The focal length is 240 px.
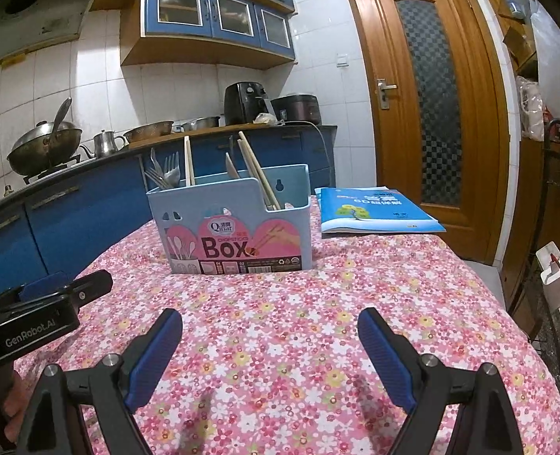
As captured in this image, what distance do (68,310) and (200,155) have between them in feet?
2.53

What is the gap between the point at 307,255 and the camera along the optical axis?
26.8 centimetres

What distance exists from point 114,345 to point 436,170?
1.49 meters

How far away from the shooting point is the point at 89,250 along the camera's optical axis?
0.52m

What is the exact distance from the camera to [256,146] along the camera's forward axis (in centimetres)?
98.8

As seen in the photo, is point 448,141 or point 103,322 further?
point 448,141

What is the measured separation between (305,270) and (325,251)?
65mm

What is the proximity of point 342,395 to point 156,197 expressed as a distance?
26.7 centimetres

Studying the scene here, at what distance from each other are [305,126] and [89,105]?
1112mm

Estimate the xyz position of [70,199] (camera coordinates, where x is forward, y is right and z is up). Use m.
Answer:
(0.454, -0.548, 0.087)

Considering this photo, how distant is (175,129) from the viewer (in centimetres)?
108.5

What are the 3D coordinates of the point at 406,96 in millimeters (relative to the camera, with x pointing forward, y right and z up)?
(1054, 695, 730)

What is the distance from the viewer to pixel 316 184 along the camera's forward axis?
4.646 feet

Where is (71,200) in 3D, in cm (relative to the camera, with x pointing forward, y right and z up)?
(45.7, -54.7, 8.5)

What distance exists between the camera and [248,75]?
1.50m

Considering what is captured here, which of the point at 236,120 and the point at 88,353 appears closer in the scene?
the point at 88,353

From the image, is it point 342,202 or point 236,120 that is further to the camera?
point 236,120

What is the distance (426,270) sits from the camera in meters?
0.22

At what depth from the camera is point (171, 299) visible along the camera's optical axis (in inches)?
9.01

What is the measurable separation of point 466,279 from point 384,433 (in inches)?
7.20

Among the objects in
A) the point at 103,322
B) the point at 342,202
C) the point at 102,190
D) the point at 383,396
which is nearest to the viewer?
the point at 383,396

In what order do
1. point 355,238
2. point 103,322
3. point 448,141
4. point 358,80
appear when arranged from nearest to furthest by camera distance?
1. point 103,322
2. point 355,238
3. point 448,141
4. point 358,80

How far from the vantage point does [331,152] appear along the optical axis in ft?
5.00
